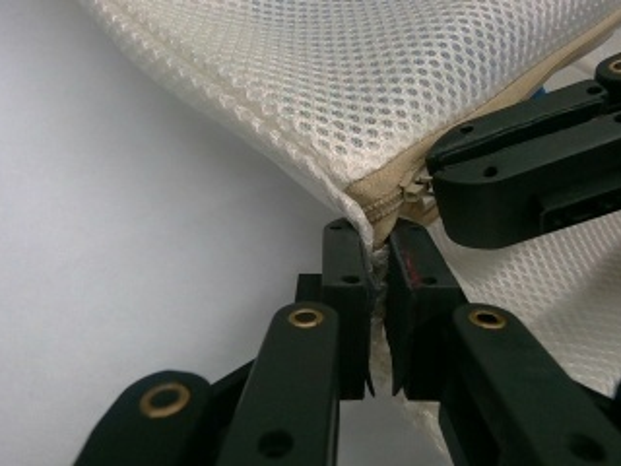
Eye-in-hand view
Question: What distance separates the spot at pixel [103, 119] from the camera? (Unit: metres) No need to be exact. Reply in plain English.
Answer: Roughly 0.18 m.

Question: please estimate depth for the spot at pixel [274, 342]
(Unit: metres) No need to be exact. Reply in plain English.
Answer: Roughly 0.06 m from the viewpoint.

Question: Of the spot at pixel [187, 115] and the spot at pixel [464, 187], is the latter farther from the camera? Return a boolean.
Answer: False

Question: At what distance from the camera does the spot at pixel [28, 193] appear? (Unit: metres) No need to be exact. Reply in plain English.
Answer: The spot at pixel [28, 193] sits about 0.15 m away.

